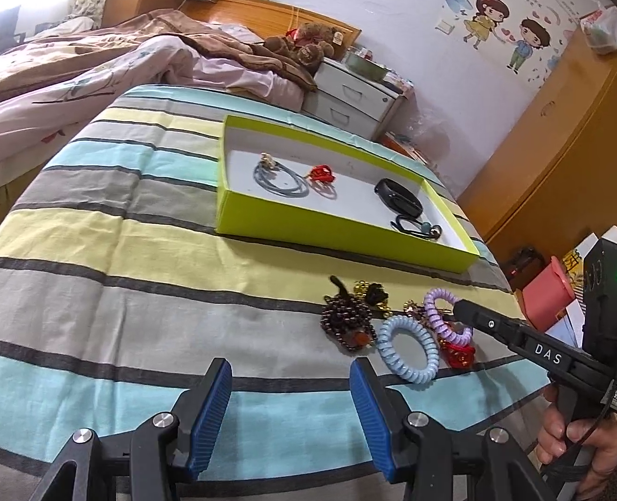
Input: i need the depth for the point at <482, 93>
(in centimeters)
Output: 129.0
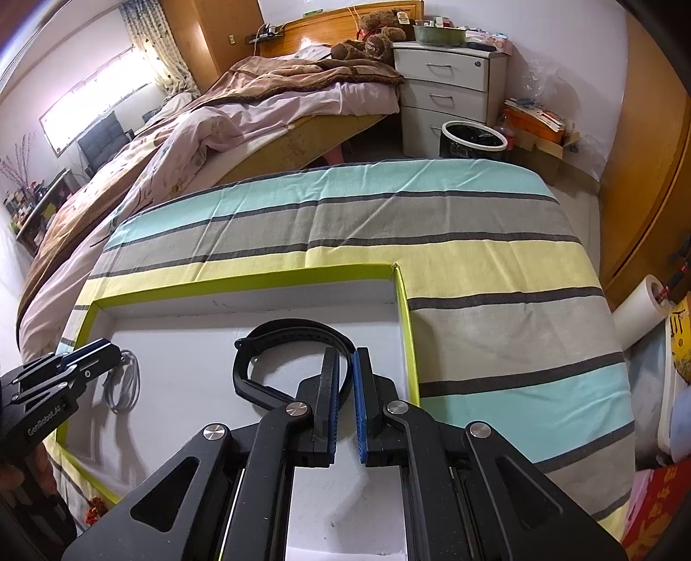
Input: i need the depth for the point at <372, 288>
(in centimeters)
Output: 14.3
